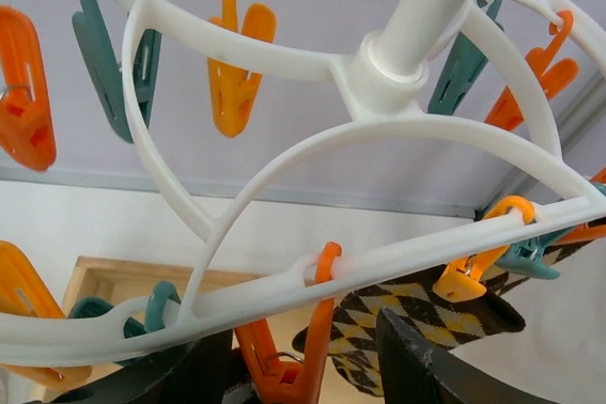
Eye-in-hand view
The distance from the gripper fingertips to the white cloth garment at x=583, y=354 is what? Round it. 28 centimeters in a straight line.
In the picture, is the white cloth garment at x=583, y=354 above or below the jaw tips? The white cloth garment at x=583, y=354 appears below the jaw tips in the picture.
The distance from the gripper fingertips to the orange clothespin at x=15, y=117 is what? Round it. 12 centimeters in a straight line.
